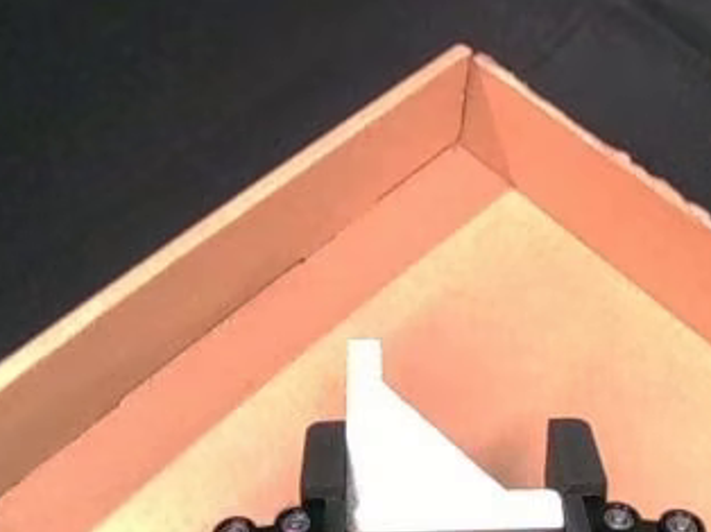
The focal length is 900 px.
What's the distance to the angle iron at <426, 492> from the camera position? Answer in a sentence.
From where the picture was taken, the angle iron at <426, 492> is about 15.3cm away.

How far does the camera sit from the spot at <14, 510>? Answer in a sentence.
In camera coordinates, the spot at <14, 510> has a depth of 22.3cm.

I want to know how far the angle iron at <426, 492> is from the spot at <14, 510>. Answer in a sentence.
The Euclidean distance from the angle iron at <426, 492> to the spot at <14, 510> measures 11.8cm.

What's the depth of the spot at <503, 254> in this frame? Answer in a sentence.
In this image, the depth of the spot at <503, 254> is roughly 26.3cm.

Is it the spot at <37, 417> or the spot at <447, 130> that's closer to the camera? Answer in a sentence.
Of the two, the spot at <37, 417> and the spot at <447, 130>, the one nearest the camera is the spot at <37, 417>.

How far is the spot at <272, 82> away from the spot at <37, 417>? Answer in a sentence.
The estimated distance from the spot at <37, 417> to the spot at <272, 82> is 13.6cm.

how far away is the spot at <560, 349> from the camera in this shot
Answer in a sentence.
The distance from the camera to the spot at <560, 349> is 24.8cm.

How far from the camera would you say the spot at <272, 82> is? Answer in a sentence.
The estimated depth of the spot at <272, 82> from the camera is 29.8cm.

